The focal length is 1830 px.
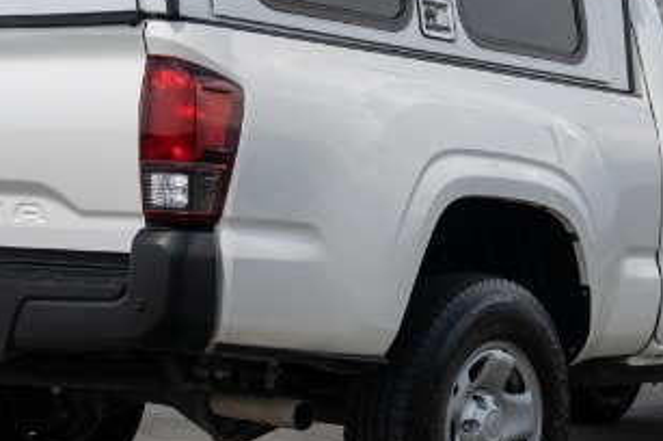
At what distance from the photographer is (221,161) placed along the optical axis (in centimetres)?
506

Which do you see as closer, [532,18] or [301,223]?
[301,223]

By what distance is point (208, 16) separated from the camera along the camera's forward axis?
5.23m

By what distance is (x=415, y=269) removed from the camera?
223 inches

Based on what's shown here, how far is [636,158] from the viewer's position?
22.1 ft

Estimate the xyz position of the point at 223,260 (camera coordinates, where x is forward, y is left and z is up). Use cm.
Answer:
(506, 30, -11)

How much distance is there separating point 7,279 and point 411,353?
4.12 feet

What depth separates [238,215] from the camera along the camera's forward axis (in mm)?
5114

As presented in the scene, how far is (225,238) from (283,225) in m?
0.23

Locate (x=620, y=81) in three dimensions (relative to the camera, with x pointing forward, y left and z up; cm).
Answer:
(692, -110, 53)

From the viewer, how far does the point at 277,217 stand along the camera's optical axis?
522 cm

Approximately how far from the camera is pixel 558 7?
22.1ft

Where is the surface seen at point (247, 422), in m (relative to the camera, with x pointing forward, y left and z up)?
(5.95, 0.27, -0.65)

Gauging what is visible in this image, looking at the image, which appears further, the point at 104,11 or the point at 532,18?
the point at 532,18

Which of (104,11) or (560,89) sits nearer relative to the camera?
(104,11)

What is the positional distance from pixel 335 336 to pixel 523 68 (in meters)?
1.47

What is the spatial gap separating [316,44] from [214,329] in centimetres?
97

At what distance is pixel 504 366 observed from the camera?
603 centimetres

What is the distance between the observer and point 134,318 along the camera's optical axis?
5.03 meters

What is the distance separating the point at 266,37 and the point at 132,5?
411 millimetres

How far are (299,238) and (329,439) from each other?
4.00m
